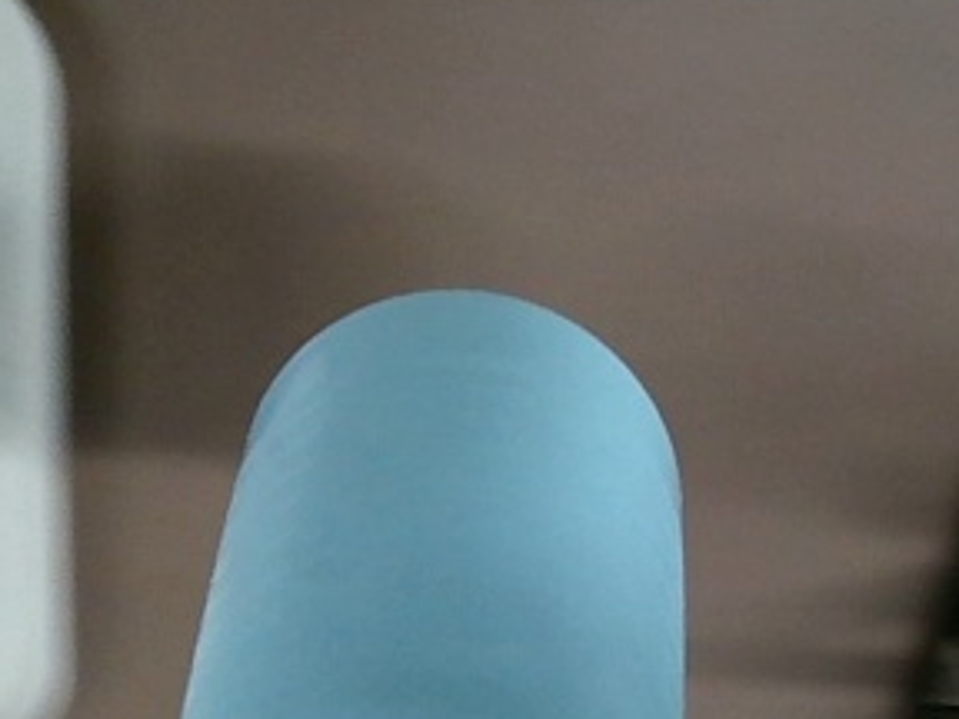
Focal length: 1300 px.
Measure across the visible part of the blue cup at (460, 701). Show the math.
True size: about 5.6 cm
Edge pixels: (188, 697), (680, 706)
Size in pixels = sqrt((680 - 188)^2 + (706 - 697)^2) = 492 px
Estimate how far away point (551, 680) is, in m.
0.137
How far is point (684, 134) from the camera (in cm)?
30.9
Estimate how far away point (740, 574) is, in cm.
36.7
